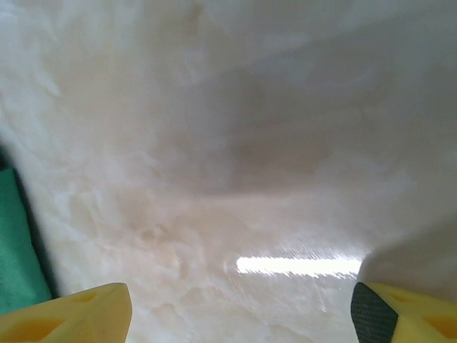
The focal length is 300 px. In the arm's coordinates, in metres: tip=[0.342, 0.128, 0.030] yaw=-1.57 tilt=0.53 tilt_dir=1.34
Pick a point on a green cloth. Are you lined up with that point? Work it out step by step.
Green cloth: pixel (24, 288)
Spot straight below the gripper: (270, 265)
Error right in the image: about -0.157 m
Error up in the image: about -0.059 m
Image right, in the arm's axes = (cos(yaw), sin(yaw)) = (cos(-1.57), sin(-1.57)) = (0.001, -1.000)
Image up, in the arm's axes = (-sin(yaw), cos(yaw)) = (1.000, 0.001)
Move = error right * image right + error up * image up = -0.157 * (0.001, -1.000) + (-0.059) * (1.000, 0.001) = (-0.059, 0.157) m
Target = tip + move = (0.342, 0.128) + (-0.059, 0.157) = (0.283, 0.285) m
Length of the move = sqrt((-0.059)^2 + 0.157^2) = 0.168 m
Lined up (within 0.02 m)? 0.168 >= 0.02, so no
